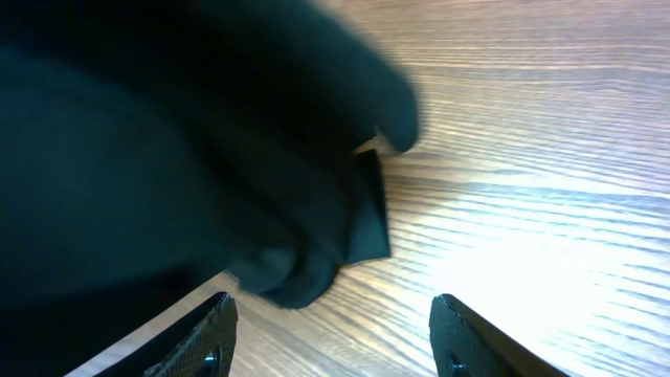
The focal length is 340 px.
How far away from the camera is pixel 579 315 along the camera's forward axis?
0.219 meters

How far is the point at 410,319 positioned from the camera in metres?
0.261

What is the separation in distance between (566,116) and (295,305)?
273 millimetres

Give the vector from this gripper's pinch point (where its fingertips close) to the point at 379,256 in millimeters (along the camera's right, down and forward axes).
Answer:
(40, 23, 192)

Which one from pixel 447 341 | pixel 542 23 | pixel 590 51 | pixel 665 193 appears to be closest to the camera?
pixel 447 341

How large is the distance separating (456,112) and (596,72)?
0.110m

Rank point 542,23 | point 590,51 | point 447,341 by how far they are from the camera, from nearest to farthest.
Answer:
1. point 447,341
2. point 590,51
3. point 542,23

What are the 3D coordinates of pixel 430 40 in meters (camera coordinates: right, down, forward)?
(0.104, -0.155, 0.357)

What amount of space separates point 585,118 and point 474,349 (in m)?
0.274

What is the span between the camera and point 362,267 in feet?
0.959

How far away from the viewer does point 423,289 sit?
0.871 feet

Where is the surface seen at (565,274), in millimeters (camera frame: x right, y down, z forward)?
(160, 60, 230)

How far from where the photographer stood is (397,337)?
0.853ft

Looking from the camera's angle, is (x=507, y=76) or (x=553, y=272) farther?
(x=507, y=76)

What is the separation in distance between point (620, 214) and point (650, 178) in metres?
0.032

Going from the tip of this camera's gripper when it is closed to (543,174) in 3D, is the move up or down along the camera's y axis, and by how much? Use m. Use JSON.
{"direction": "up", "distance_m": 0.045}

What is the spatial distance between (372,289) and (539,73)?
236 millimetres

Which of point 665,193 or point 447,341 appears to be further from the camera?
point 665,193

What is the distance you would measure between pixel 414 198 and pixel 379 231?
1.69 inches

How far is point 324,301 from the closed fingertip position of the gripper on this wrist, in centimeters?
21.1

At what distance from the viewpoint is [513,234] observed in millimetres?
254

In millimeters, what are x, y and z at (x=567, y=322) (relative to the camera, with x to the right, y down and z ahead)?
(154, 88, 220)

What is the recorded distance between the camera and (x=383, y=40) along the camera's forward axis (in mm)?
386

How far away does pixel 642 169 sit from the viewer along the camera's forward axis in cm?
23.5

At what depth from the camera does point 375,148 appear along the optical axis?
0.330 meters

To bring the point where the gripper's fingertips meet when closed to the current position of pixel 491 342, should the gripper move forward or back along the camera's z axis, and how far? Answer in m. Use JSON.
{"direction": "back", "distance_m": 0.031}

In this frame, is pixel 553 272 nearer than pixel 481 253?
Yes
